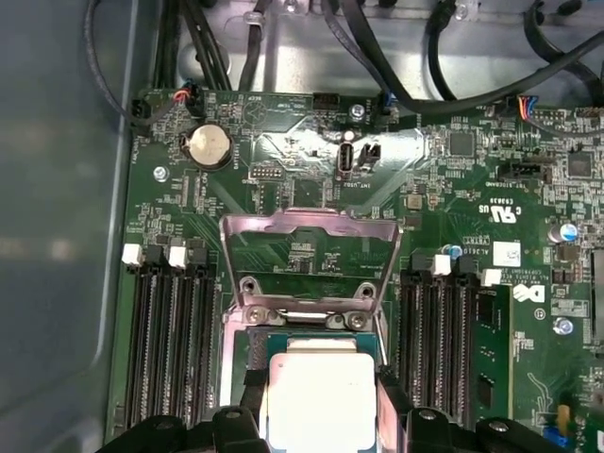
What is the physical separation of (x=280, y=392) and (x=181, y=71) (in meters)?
0.172

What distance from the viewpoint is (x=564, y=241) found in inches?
6.79

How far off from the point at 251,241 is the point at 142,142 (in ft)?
0.242

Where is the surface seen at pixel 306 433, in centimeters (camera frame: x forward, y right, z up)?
(14.7, 0.2, -8.0)

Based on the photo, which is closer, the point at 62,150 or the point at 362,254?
the point at 62,150

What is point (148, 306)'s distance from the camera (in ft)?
0.572

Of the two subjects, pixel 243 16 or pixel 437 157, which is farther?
pixel 243 16

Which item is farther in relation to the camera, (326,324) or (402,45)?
(402,45)

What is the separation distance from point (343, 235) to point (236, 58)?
11.5 centimetres

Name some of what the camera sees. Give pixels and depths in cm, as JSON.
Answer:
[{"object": "small flat square cpu", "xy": [321, 391], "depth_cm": 14.8}, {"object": "thin silvery cpu cover", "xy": [311, 224], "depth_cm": 18.0}]

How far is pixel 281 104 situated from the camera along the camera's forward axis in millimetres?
186

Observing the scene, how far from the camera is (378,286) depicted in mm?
177

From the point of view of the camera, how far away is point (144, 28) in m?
0.195

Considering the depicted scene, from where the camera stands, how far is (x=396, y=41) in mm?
203

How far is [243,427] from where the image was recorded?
0.325 feet

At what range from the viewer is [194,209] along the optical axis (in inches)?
7.15

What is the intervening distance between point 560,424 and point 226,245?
170mm

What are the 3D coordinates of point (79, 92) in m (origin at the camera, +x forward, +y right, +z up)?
(0.146, -0.087, 0.054)
